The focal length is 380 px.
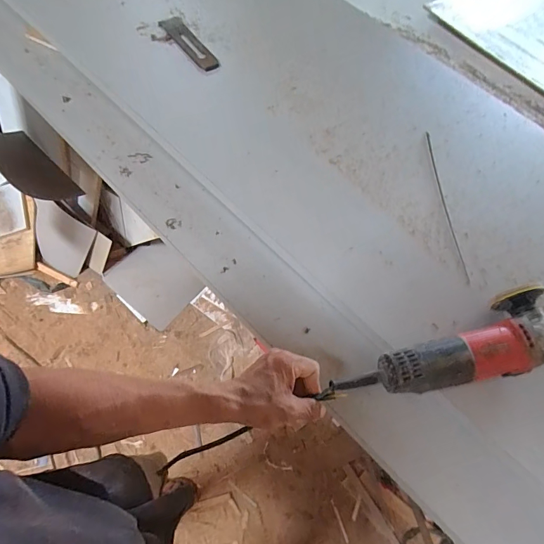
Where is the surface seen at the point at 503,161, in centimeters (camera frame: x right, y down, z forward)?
(43.3, -20.7, 71.3)

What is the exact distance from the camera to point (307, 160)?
2.204ft

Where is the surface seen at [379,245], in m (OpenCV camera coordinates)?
(0.170, -0.043, 0.604)

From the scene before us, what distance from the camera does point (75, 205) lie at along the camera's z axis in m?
1.303

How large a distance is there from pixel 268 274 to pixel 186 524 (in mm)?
920

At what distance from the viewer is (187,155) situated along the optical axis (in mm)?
717

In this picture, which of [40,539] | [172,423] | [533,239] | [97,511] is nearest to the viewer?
[40,539]

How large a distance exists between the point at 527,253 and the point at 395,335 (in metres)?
0.282

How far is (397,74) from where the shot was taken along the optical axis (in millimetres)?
837

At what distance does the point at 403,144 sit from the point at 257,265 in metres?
0.380

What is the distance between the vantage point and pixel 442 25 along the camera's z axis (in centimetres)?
100.2

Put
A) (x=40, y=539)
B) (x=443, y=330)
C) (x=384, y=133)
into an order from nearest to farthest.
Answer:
1. (x=40, y=539)
2. (x=443, y=330)
3. (x=384, y=133)

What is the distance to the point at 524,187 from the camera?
691 millimetres

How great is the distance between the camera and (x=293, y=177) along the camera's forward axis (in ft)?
2.122

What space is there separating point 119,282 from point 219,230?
953 millimetres

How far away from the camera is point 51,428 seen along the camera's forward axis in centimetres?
35.1

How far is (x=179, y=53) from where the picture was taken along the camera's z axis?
777mm

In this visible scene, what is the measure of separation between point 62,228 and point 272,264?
1.059 meters

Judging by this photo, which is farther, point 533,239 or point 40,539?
point 533,239

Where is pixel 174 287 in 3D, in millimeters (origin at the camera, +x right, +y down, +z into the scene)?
(-362, 58, 1417)

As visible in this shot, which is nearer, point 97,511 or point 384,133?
point 97,511

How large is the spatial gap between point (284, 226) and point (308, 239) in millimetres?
45

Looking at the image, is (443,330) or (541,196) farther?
(541,196)
